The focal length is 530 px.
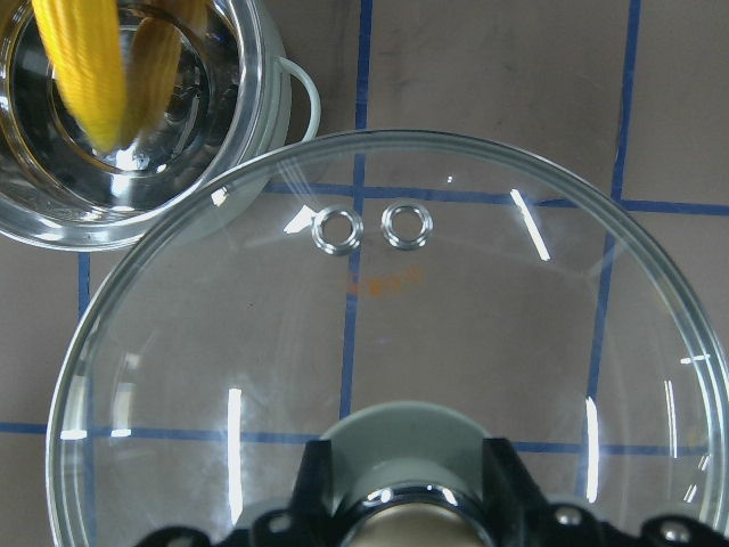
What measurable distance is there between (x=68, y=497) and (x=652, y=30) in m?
0.535

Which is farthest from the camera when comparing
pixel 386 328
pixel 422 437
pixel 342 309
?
pixel 386 328

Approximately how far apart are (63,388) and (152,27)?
32.4 cm

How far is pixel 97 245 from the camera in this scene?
0.344 meters

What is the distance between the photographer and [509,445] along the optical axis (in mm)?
150

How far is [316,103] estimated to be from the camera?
0.379 m

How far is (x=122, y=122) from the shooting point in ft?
1.249

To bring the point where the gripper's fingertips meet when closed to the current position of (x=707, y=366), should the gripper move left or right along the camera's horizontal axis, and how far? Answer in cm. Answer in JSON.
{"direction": "right", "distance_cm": 11.1}

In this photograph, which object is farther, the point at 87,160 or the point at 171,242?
the point at 87,160

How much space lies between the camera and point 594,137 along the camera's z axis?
47.3 cm

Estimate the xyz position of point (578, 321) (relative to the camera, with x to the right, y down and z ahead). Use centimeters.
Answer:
(18.1, 4.5, 46.0)

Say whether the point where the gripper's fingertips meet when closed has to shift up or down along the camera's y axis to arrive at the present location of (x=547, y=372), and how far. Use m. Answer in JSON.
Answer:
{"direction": "down", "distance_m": 0.034}

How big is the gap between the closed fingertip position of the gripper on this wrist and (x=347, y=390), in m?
0.309

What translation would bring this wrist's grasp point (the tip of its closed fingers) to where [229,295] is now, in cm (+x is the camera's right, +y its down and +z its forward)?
(-7.4, -4.9, 7.3)

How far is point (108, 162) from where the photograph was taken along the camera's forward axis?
0.423m

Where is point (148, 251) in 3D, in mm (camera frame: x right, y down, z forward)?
(-80, -7, 188)

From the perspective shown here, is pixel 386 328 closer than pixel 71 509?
No

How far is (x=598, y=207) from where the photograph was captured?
193mm

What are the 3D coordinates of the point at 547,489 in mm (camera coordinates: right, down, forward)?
(162, 203, 485)

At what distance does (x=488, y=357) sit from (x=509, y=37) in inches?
11.05

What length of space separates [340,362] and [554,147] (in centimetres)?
27.0

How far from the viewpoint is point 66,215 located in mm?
364

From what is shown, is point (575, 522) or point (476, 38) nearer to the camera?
point (575, 522)

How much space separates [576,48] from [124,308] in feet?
1.428

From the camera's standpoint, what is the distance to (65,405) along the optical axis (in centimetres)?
18.4

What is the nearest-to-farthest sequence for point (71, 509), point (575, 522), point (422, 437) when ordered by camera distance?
point (575, 522) < point (422, 437) < point (71, 509)

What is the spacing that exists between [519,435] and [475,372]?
9.1 centimetres
